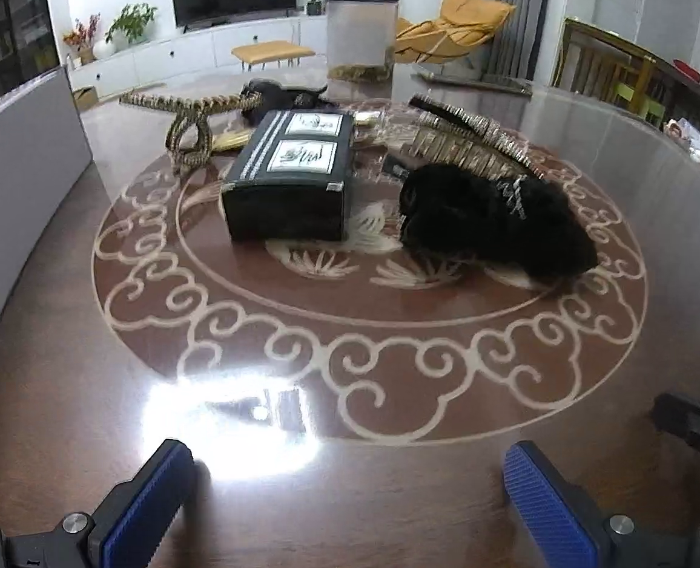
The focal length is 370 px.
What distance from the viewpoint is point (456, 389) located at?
138 millimetres

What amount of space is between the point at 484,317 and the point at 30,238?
299mm

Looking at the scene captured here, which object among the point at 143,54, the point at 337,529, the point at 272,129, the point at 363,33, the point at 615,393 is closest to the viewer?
the point at 337,529

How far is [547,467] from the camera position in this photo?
87 mm

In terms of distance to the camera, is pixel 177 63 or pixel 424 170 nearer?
pixel 424 170

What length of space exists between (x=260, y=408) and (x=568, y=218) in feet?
0.551

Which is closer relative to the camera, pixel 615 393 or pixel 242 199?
pixel 615 393

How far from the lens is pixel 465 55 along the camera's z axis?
5.945 feet

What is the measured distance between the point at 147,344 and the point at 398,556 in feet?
0.440

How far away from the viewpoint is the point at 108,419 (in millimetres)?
122

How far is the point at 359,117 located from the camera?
0.874ft

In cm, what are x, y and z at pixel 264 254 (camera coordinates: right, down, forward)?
(-4.4, -1.6, 18.9)

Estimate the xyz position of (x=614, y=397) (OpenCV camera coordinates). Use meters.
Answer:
(0.122, 0.047, 0.134)

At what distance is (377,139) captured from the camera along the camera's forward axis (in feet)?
0.960

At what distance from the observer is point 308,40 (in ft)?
7.738

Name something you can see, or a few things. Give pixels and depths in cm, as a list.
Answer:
- sparkly comb-like hair clip [485, 132]: 18.3 cm
- dark box [289, 177]: 17.3 cm
- golden patterned clip [189, 122]: 24.3 cm

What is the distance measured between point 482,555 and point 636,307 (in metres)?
0.169

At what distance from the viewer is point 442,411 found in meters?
0.131
